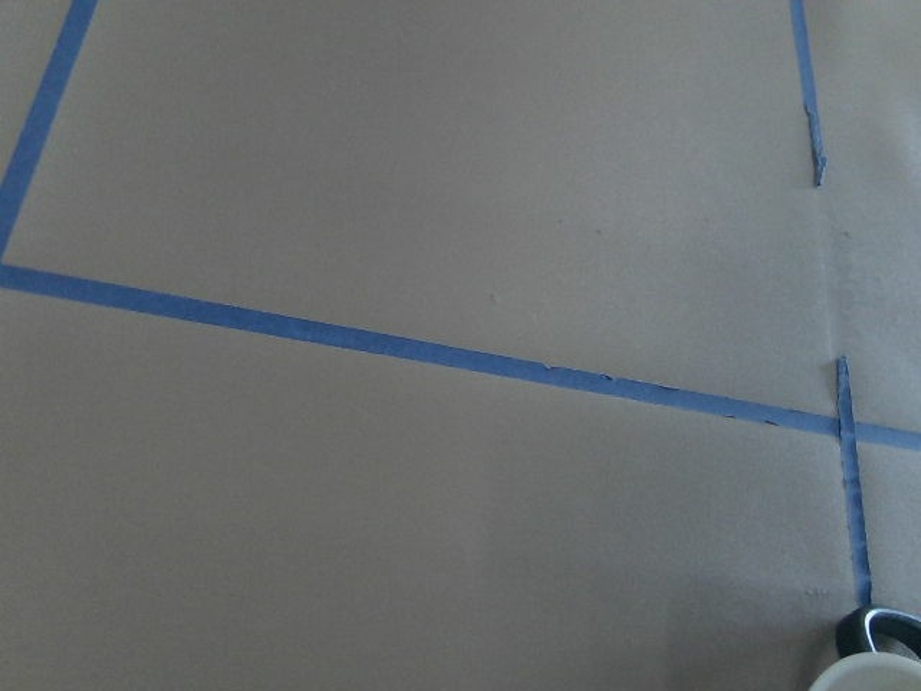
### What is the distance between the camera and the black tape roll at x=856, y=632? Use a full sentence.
By my estimate, the black tape roll at x=856, y=632 is 29.8 cm from the camera.

